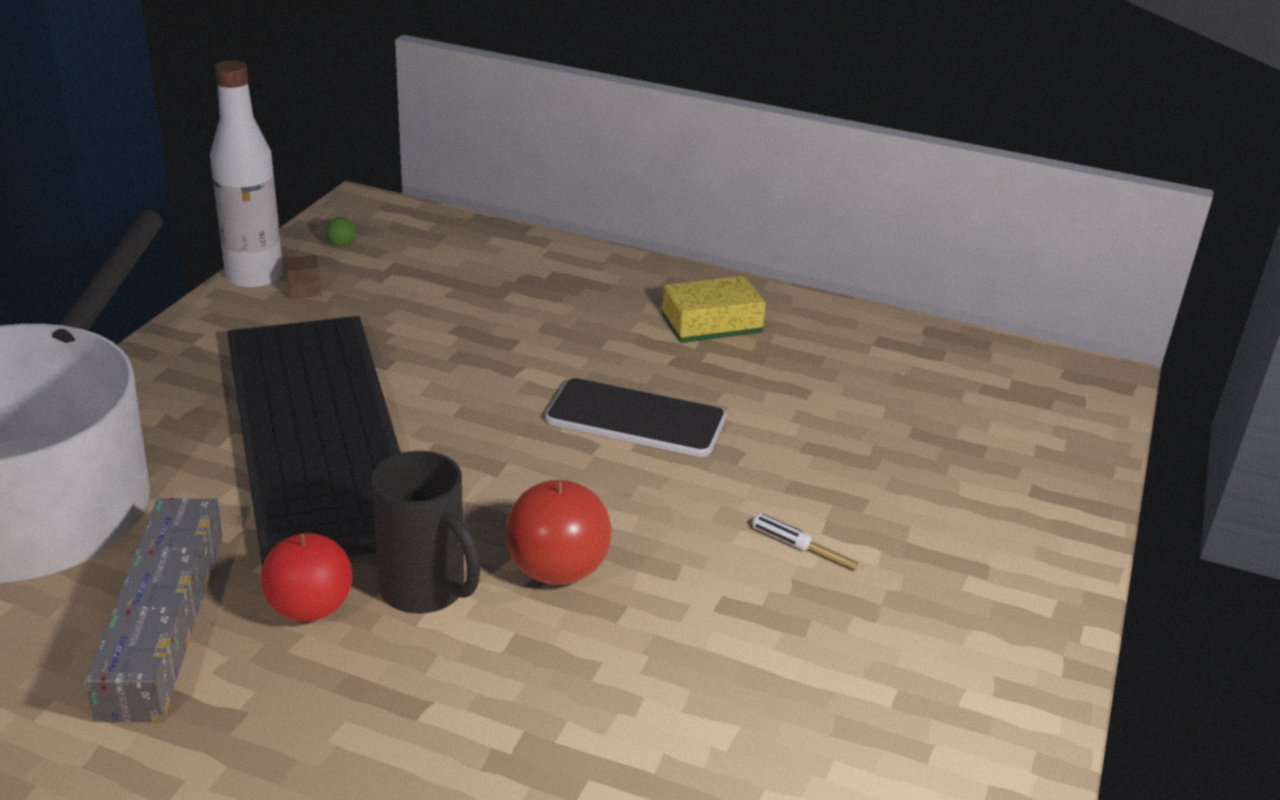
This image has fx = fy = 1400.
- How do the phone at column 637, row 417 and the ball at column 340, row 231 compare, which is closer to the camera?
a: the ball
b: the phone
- b
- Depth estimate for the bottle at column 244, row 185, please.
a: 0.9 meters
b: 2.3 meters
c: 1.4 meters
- c
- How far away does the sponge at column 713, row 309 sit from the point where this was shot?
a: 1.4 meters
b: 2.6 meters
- a
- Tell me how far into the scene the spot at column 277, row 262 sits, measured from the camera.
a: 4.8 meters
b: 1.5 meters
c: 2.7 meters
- b
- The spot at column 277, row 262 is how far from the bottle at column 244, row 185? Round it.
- 0.1 meters.
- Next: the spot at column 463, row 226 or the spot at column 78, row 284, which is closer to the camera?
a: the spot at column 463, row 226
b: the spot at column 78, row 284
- a
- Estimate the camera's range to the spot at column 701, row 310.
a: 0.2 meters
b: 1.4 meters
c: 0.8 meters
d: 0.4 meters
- b
